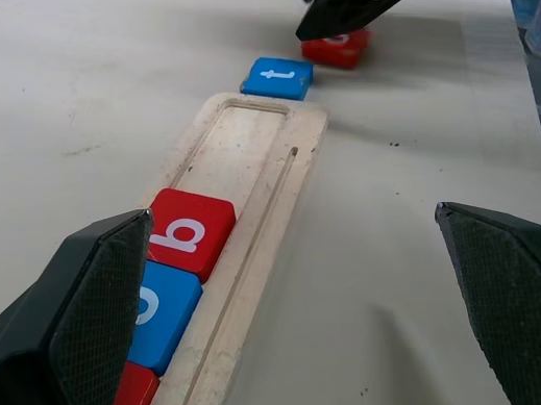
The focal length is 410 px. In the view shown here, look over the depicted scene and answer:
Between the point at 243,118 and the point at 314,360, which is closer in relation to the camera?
the point at 314,360

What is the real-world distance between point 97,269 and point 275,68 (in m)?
0.167

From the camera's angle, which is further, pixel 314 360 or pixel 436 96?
pixel 436 96

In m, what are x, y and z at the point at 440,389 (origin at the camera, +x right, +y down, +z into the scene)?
(0.046, 0.051, 0.113)

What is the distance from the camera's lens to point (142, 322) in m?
0.121

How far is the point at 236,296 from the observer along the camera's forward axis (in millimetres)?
135

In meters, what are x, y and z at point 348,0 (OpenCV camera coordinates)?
(0.036, -0.093, 0.187)

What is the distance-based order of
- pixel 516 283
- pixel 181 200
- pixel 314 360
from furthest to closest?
pixel 181 200 > pixel 314 360 > pixel 516 283

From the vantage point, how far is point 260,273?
0.140m

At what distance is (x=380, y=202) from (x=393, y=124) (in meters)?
0.050

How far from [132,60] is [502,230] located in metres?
0.230

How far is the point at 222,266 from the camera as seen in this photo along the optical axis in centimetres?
14.1

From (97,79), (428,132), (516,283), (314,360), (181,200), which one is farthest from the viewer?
(97,79)

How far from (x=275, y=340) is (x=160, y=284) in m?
0.040

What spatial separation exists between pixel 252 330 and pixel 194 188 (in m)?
0.067

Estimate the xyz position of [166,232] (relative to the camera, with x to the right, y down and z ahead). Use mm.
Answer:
(-36, 11, 143)

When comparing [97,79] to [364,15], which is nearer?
[364,15]

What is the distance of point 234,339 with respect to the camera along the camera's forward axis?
0.124 m

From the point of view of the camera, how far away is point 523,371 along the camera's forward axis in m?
0.070

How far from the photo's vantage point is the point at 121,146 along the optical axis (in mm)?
193

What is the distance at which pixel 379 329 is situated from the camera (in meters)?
0.125

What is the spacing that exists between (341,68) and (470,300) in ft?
0.547

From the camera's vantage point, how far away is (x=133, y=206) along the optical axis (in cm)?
16.7
